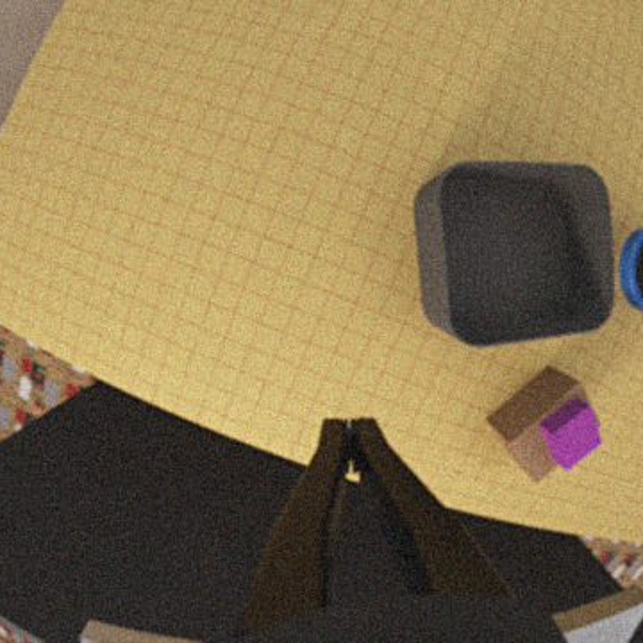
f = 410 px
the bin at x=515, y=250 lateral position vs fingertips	Right by 160 millimetres
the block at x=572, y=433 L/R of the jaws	Right
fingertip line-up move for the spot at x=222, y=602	Left by 141 millimetres; down by 356 millimetres
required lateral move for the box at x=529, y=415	Right
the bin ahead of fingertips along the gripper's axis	186 millimetres
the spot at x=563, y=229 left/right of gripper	Right
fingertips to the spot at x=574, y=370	308 millimetres
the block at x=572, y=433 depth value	280 millimetres
